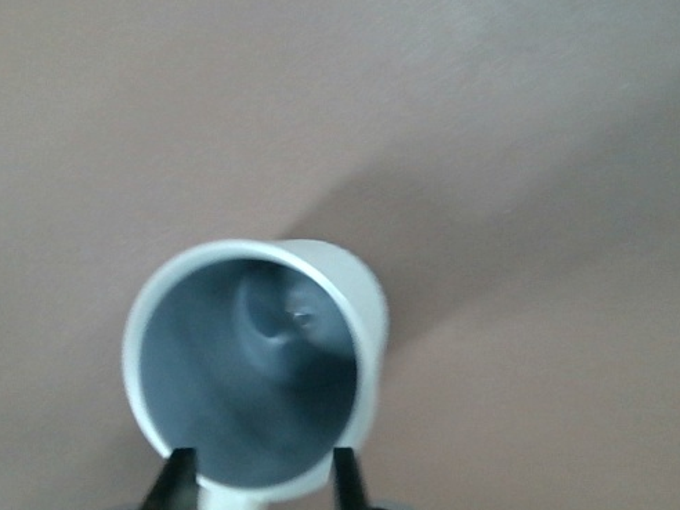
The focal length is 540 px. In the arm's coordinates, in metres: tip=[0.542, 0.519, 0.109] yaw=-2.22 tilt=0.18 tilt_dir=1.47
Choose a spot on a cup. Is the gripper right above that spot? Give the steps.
Cup: at (255, 339)
Going straight down, the gripper lands at: (299, 379)
Error right in the image ≈ -0.020 m
Error up in the image ≈ 0.017 m
Image right, in the arm's axes = (cos(yaw), sin(yaw)) = (cos(-2.22), sin(-2.22)) = (-0.605, -0.797)
Image up, in the arm's axes = (-sin(yaw), cos(yaw)) = (0.797, -0.605)
Move = error right × image right + error up × image up = -0.020 × (-0.605, -0.797) + 0.017 × (0.797, -0.605) = (0.026, 0.006) m
Goal = tip + move = (0.542, 0.519) + (0.026, 0.006) = (0.568, 0.525) m
Distance to move = √(0.026² + 0.006²) = 0.027 m
Lined up (within 0.02 m)? 0.027 ≥ 0.02, so no
